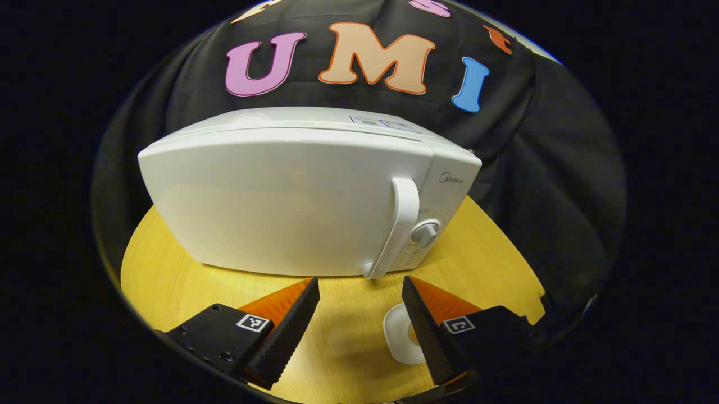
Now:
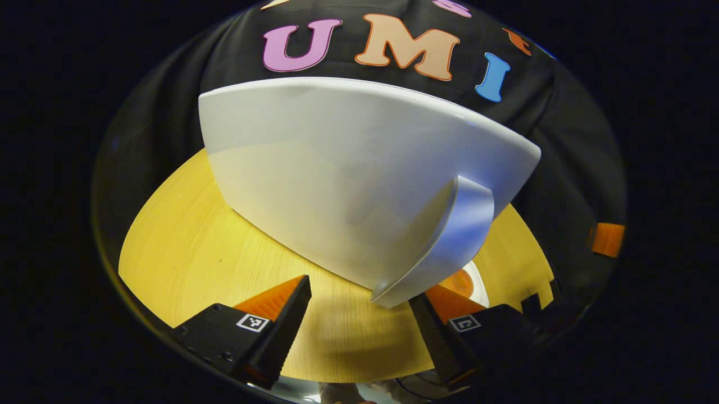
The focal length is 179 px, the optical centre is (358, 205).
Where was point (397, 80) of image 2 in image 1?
[367, 98]
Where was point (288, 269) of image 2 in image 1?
hidden
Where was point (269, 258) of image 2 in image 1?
hidden
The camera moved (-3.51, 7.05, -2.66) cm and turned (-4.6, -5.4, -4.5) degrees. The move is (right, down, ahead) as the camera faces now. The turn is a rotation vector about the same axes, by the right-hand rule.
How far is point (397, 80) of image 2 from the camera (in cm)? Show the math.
Match in image 1: (367, 98)
Lens distortion: too large to triangulate
Estimated depth ≈ 47.1 cm
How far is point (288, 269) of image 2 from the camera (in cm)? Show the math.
Match in image 1: hidden, so can't triangulate
Estimated depth ≈ 21.9 cm
